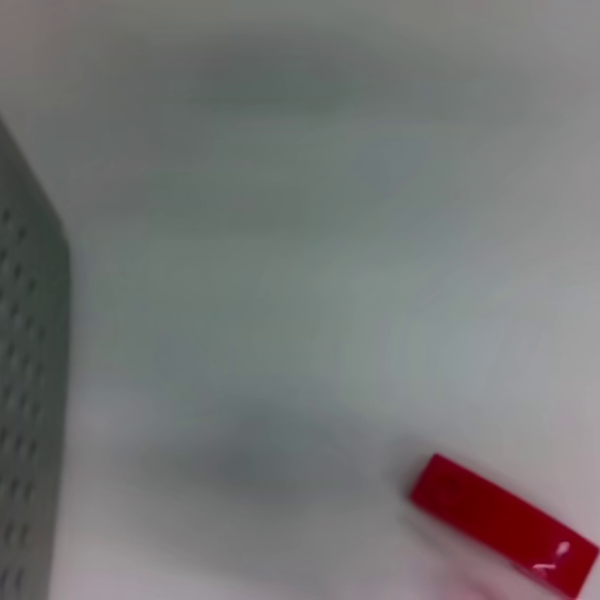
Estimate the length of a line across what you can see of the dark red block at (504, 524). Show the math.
True size ≈ 1.5 cm
Edge pixels: (491, 547), (520, 499)
Size in the image = sqrt((520 - 491)^2 + (547 - 499)^2) = 56 px
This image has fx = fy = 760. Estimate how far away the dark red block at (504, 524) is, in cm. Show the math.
Distance = focal length * true size / size in the image = 760 * 1.5 / 56 = 20.4 cm
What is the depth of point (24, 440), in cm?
18.6
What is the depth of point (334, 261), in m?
0.244
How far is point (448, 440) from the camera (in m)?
0.222
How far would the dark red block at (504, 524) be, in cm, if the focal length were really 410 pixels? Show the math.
Distance = focal length * true size / size in the image = 410 * 1.5 / 56 = 11.0 cm
